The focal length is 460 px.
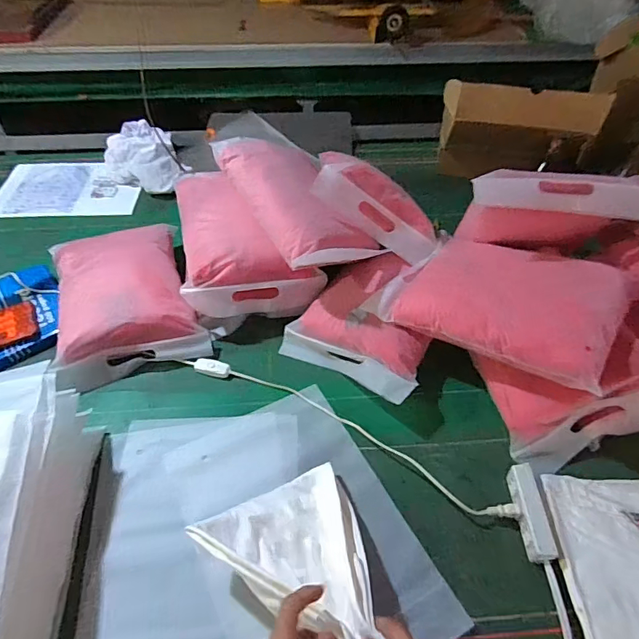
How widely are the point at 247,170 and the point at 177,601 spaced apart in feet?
2.04

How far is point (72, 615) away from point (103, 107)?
1931 mm

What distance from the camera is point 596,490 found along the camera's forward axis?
1.973 ft

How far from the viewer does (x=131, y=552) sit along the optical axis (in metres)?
0.56

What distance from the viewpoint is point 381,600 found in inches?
21.12

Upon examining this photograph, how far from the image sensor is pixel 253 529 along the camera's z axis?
0.55 m

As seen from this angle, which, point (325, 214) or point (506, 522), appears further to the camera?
point (325, 214)

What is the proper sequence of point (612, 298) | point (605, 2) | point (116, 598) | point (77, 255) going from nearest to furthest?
point (116, 598) → point (612, 298) → point (77, 255) → point (605, 2)

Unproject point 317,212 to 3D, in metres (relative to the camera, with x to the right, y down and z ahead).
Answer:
(-0.003, -0.175, 0.751)

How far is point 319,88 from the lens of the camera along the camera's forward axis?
1921 millimetres

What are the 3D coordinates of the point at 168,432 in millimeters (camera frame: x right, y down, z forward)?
(-221, 166, 672)

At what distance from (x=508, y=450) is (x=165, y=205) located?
2.913ft

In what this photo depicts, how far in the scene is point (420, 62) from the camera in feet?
5.75

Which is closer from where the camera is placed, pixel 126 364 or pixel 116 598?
pixel 116 598

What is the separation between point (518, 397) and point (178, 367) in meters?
0.52

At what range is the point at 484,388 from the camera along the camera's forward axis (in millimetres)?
716

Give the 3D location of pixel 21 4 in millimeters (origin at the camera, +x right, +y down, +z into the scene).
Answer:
(-1105, -1169, 1701)

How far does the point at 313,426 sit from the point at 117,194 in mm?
764

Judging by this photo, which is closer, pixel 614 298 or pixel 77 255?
pixel 614 298

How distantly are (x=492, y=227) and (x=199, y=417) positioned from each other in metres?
0.57

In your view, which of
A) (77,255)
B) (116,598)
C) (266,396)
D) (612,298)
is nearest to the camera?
(116,598)

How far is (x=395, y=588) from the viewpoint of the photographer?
543 mm

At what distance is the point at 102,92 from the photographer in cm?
187.4
